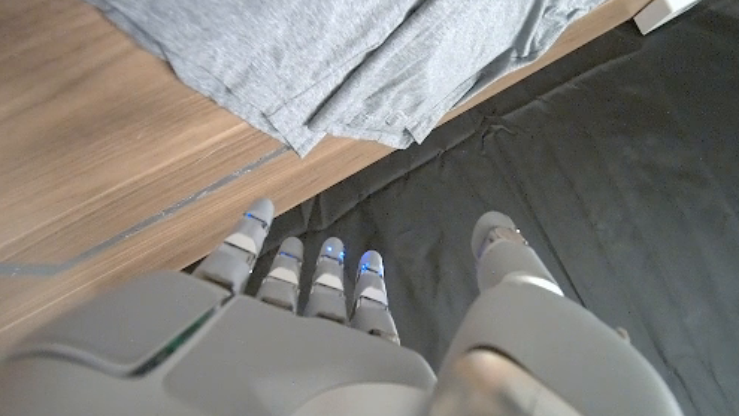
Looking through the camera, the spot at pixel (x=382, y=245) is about 619 millimetres away.
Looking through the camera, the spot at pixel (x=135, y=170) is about 249 millimetres away.
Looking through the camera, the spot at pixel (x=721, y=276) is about 671 millimetres away.
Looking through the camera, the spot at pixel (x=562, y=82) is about 726 millimetres away.
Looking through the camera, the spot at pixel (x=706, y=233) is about 687 millimetres away.
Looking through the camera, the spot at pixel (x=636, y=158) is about 708 millimetres away.
